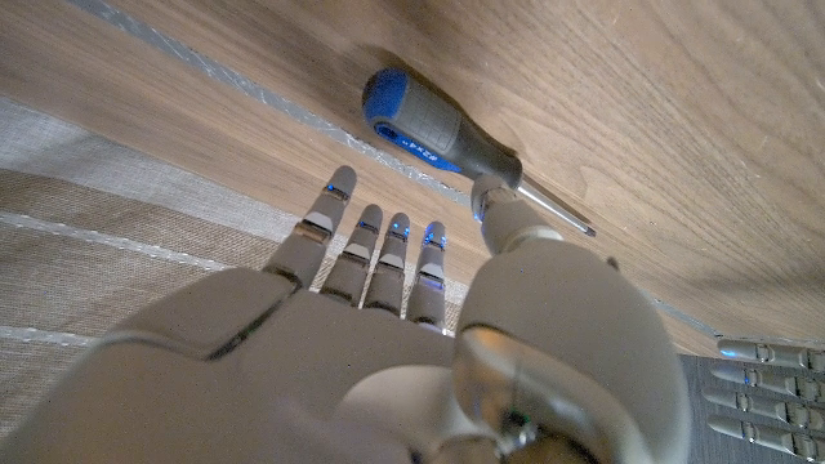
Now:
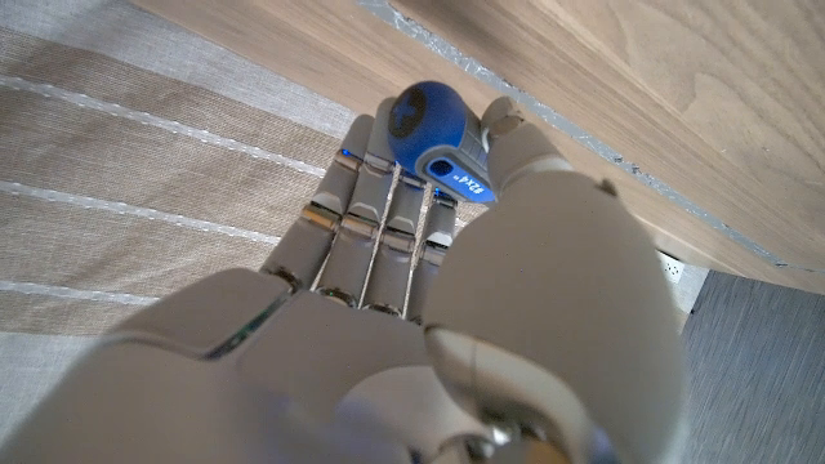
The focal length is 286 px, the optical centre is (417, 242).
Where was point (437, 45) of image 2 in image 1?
[383, 158]
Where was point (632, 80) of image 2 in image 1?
[538, 175]
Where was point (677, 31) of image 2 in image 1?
[556, 136]
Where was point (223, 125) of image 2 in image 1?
[177, 240]
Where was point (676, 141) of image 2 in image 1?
[587, 223]
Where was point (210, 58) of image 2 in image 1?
[176, 182]
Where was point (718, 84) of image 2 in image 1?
[598, 173]
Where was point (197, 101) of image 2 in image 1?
[154, 218]
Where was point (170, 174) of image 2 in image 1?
[104, 292]
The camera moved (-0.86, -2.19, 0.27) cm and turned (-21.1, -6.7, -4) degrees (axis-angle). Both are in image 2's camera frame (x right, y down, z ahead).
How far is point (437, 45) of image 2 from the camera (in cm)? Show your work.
Match in image 1: (383, 158)
Lens distortion: small, but non-square pixels can throw off triangulation
Depth ≈ 20.2 cm
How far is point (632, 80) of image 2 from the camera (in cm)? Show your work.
Match in image 1: (538, 175)
Lens distortion: small, but non-square pixels can throw off triangulation
Depth ≈ 16.8 cm
